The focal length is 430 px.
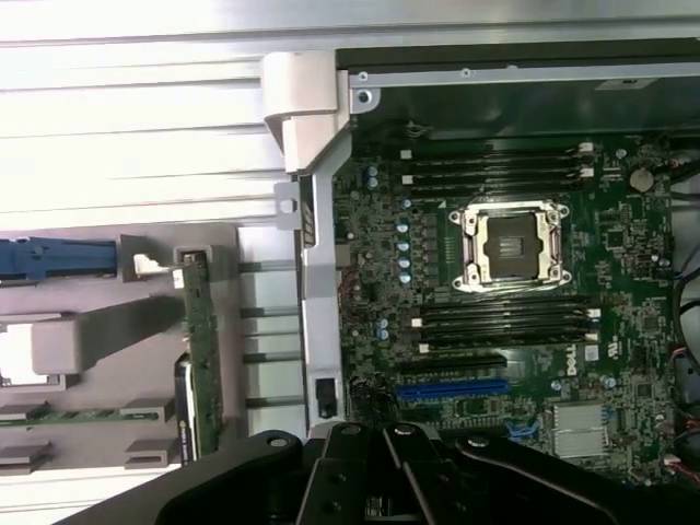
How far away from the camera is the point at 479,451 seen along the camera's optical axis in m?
0.099

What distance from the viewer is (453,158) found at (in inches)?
13.96

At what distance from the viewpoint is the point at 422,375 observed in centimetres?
36.4

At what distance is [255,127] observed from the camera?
37.1 centimetres

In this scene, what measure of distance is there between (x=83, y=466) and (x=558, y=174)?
47.7 cm

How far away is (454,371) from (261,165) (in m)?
0.241

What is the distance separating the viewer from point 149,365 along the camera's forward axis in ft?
1.217

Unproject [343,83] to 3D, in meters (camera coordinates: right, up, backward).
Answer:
(-0.002, 0.089, -0.207)

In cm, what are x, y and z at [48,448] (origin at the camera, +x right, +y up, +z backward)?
(-25.9, -15.7, -36.7)

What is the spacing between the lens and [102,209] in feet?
1.218

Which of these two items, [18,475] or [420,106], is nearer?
[420,106]

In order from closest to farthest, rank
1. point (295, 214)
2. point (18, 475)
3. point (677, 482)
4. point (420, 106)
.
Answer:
point (295, 214)
point (420, 106)
point (18, 475)
point (677, 482)

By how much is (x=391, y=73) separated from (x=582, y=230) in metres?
0.246

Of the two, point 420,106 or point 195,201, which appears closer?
point 420,106

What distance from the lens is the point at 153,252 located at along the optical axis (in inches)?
14.50

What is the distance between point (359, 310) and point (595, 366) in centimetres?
21.1

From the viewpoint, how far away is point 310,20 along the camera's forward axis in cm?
36.7
